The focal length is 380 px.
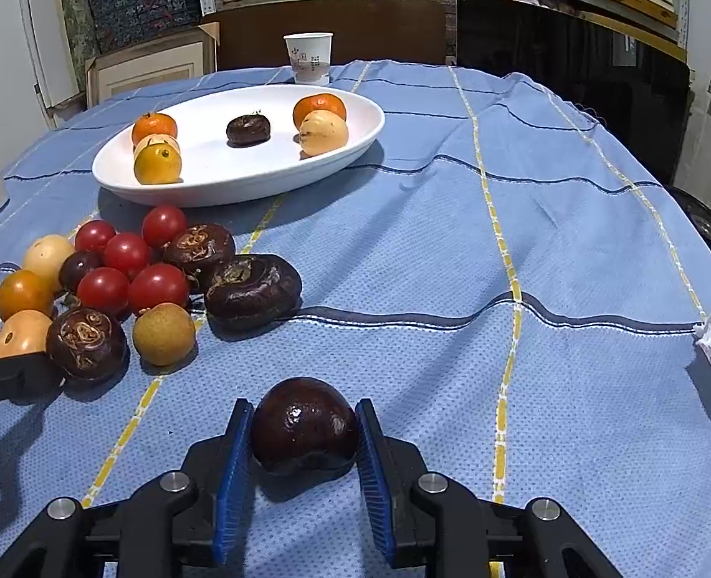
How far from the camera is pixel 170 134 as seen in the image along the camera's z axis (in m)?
0.316

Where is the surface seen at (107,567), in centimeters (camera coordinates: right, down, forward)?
(-7.7, 9.0, 7.9)

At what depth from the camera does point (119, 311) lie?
0.172 metres

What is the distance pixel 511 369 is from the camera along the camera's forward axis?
6.04 inches

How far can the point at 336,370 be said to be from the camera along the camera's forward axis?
6.27 inches

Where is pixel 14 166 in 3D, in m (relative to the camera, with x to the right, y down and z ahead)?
(-0.511, -0.204, 0.392)

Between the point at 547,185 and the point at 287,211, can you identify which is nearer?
the point at 287,211

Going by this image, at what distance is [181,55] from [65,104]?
1.949 ft

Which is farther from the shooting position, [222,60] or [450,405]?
[222,60]

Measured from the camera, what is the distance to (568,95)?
7.404 ft

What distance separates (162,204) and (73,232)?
98 millimetres

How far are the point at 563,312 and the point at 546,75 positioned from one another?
124.63 inches

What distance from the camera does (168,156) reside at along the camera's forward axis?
9.70 inches

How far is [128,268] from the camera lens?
0.190 m

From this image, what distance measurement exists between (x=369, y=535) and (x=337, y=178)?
0.243 m

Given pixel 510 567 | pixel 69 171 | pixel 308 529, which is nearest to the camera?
pixel 510 567

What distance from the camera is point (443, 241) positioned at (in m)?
0.225

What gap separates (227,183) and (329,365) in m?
0.126

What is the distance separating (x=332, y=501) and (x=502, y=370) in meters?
0.087

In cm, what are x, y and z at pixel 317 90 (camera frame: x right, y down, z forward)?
(-3.5, -21.7, 38.0)

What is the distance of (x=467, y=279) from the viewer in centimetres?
20.2

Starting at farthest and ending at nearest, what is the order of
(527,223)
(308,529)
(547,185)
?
(547,185) → (527,223) → (308,529)

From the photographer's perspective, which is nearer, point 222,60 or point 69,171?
point 69,171
